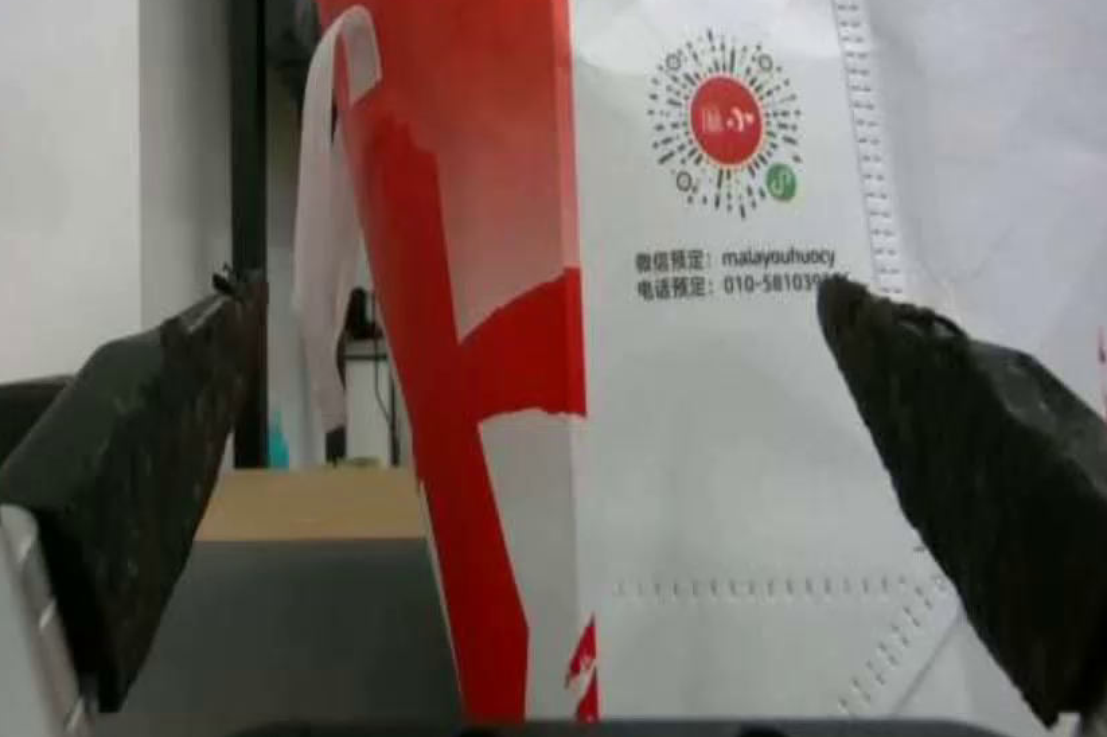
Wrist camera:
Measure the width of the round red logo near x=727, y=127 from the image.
0.9 inches
